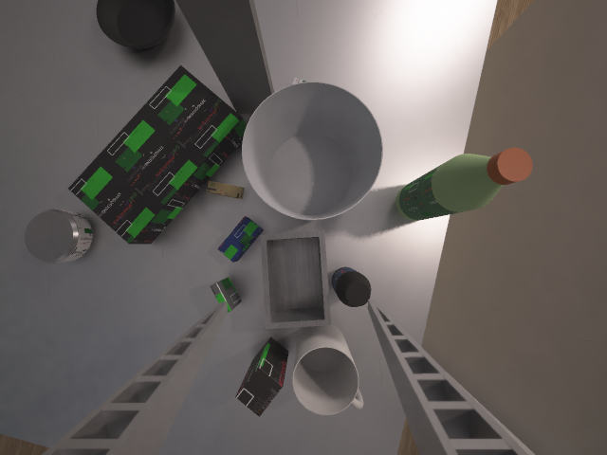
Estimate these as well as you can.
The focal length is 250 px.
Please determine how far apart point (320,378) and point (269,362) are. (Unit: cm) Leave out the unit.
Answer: 9.6
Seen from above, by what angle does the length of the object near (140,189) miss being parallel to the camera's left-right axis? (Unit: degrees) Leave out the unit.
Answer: 49
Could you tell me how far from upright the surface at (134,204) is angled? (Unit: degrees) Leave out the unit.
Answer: 90
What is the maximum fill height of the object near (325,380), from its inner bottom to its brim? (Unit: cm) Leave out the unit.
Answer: 9.8
